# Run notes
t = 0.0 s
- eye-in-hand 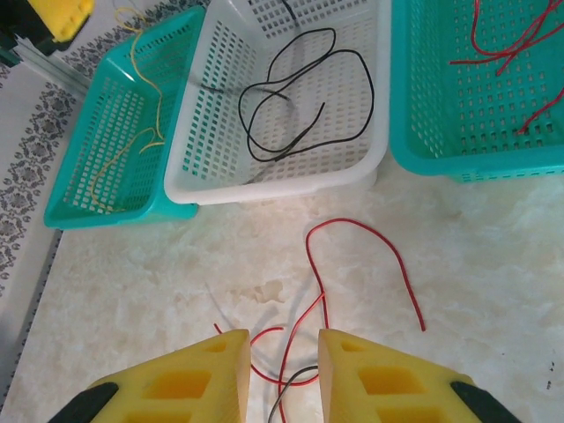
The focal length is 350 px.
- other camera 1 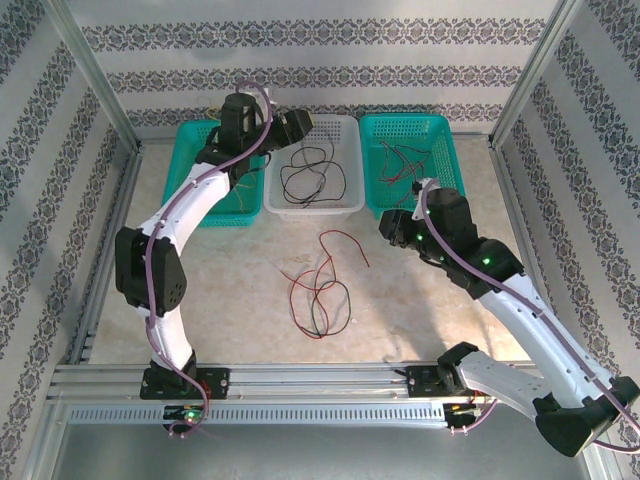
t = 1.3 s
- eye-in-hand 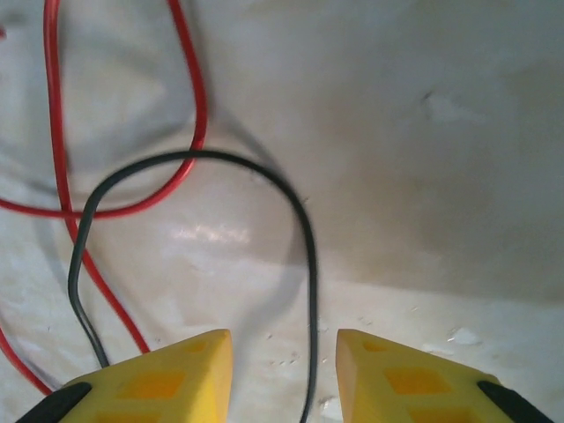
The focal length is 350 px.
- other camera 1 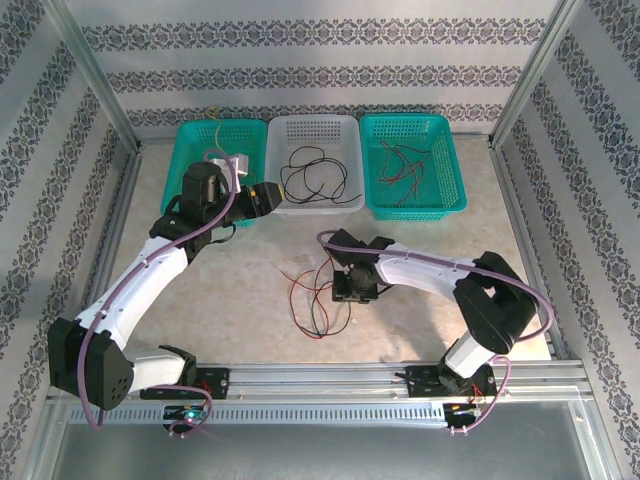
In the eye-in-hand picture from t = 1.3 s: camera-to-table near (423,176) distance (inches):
3.7
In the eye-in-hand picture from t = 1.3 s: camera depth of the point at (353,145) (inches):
3.7
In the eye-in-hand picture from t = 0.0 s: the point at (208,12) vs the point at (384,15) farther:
point at (208,12)
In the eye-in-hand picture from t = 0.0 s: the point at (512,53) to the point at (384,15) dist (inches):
5.6
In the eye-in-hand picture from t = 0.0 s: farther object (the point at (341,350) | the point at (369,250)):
point at (369,250)
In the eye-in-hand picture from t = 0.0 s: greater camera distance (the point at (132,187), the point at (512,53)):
point at (132,187)
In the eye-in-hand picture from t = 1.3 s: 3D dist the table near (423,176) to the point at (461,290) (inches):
1.5
